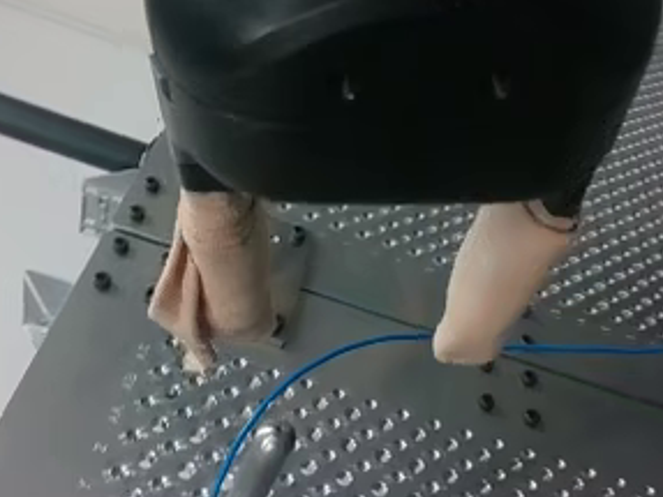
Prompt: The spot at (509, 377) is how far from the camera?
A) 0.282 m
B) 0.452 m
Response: B) 0.452 m

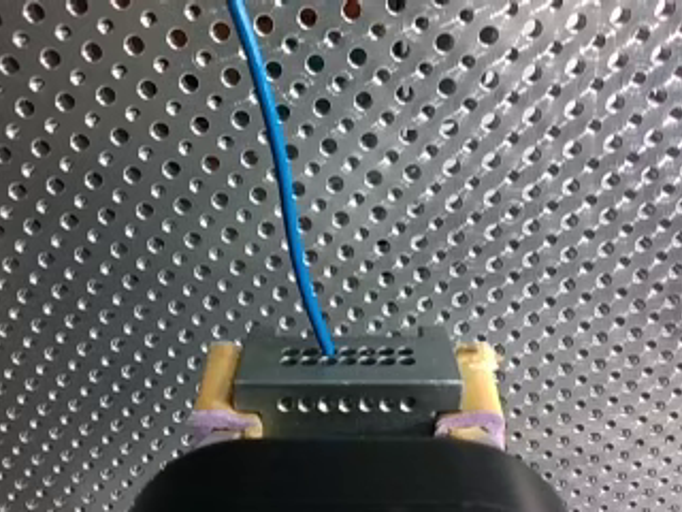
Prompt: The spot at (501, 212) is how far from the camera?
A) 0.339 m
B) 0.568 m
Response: A) 0.339 m

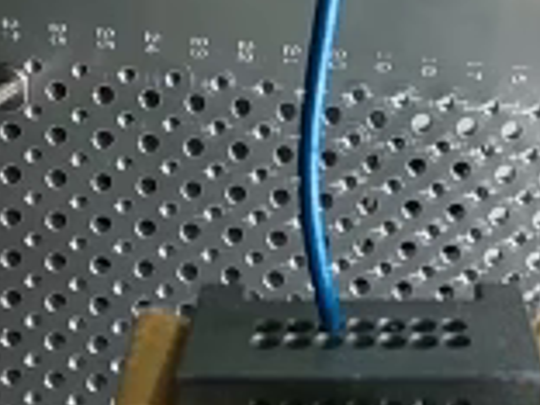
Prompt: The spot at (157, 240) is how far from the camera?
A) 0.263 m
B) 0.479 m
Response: B) 0.479 m

